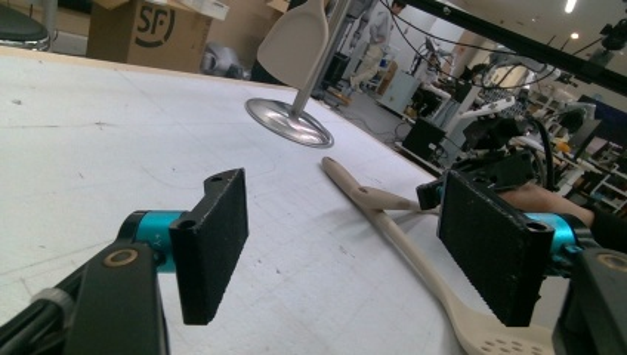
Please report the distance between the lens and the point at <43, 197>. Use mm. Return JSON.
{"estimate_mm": 185}
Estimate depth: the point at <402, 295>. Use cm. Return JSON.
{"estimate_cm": 25.7}
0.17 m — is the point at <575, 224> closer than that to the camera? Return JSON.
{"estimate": true}
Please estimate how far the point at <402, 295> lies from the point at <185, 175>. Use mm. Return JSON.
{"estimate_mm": 202}
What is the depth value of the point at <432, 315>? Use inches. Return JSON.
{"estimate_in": 10.0}
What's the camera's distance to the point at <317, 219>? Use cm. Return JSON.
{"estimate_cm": 29.8}
